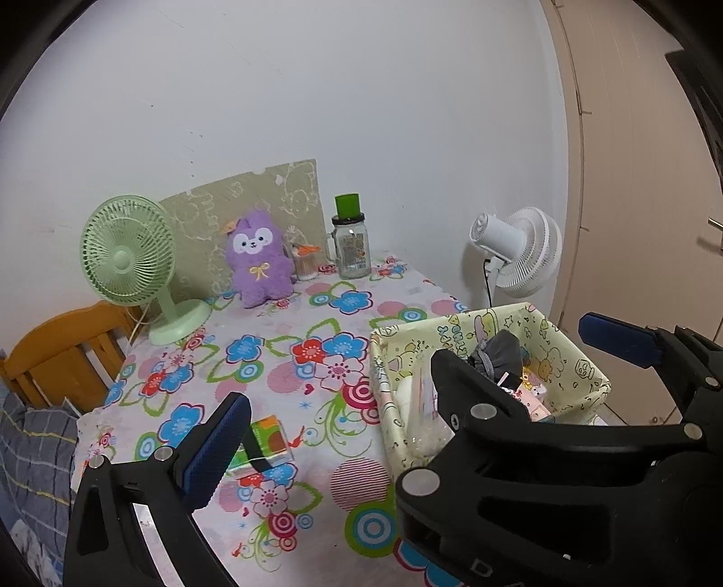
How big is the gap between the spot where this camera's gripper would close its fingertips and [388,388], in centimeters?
8.7

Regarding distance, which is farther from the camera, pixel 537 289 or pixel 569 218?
pixel 569 218

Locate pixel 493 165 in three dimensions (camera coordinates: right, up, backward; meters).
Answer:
(0.435, 0.507, -0.769)

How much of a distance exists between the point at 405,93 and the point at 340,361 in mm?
713

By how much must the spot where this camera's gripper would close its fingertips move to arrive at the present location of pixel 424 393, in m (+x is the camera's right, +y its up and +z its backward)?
(0.059, -0.042, -0.132)

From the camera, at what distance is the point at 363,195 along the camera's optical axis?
0.69m

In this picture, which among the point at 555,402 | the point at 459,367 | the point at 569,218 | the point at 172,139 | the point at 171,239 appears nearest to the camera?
the point at 459,367

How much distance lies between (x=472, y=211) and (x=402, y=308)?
546 millimetres

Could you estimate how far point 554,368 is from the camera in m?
0.24

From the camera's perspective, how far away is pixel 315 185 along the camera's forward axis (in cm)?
63.8

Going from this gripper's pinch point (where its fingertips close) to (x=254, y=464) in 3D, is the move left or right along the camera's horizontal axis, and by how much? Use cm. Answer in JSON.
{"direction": "left", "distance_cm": 11.3}

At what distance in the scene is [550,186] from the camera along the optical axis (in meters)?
0.89

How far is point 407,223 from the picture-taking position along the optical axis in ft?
2.53

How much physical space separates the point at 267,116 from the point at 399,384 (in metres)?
0.65

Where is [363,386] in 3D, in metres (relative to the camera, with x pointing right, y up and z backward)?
(-0.001, -0.092, -0.350)

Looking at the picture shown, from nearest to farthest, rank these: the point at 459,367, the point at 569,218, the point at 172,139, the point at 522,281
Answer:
the point at 459,367 < the point at 172,139 < the point at 522,281 < the point at 569,218

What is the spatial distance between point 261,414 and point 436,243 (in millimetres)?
719

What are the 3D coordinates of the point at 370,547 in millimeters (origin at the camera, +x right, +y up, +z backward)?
(5, -199, -177)

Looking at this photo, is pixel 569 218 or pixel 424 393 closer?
pixel 424 393

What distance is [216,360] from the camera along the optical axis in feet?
1.40

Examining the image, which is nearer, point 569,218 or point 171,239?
point 171,239

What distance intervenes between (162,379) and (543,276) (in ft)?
3.00

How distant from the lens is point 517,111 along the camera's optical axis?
0.69 metres

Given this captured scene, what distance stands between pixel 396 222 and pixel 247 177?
16.69 inches

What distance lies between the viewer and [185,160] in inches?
19.04

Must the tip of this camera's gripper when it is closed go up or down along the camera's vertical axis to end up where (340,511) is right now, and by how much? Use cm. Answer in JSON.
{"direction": "down", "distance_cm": 14.7}

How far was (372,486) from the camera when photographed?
0.23 metres
